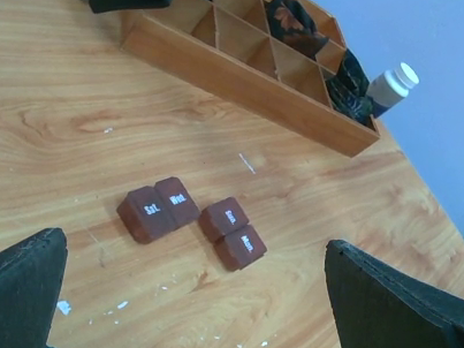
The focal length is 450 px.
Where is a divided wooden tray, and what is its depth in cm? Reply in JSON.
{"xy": [215, 44], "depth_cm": 46.6}
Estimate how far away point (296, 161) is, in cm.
52.7
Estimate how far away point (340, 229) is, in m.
0.507
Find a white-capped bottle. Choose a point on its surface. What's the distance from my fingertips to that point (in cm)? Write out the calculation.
Where the fingertips would meet: at (193, 245), depth ~ 14.9 cm
White-capped bottle: at (392, 87), depth ~ 66.5 cm
Ahead = object depth - fingertip depth = 66.5 - 14.9 = 51.6 cm
Right of the fingertips ~ 29.2 cm
Down from the fingertips ~ -17.1 cm
Distance = sqrt(ahead**2 + right**2 + down**2) = sqrt(51.6**2 + 29.2**2 + (-17.1)**2) = 61.7 cm
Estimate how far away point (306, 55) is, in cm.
57.9
